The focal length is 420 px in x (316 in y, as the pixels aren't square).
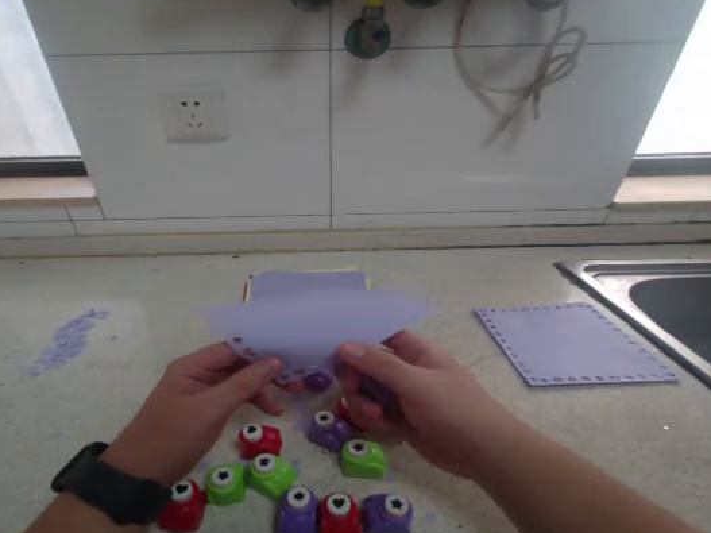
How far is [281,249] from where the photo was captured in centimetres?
69.2

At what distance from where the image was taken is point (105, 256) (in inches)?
26.48

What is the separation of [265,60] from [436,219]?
38.5 cm

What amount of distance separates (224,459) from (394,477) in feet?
0.441

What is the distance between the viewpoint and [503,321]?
523 millimetres

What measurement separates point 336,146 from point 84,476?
0.548 m

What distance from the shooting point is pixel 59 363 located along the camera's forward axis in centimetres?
43.1

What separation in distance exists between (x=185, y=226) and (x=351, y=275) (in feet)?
0.955

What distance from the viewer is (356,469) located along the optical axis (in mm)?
325

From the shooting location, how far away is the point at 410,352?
0.290m

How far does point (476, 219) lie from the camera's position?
68.7cm

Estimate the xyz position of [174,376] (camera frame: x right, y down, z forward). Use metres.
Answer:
(-0.121, 0.096, 0.273)

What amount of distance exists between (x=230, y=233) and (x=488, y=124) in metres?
0.437

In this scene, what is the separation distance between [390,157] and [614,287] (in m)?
0.394

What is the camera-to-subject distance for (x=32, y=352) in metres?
0.446

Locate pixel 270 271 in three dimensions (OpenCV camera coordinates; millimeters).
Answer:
(-127, 10, 611)

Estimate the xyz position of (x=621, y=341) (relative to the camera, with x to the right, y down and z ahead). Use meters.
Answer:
(0.284, 0.107, 0.495)

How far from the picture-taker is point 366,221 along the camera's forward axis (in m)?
0.681
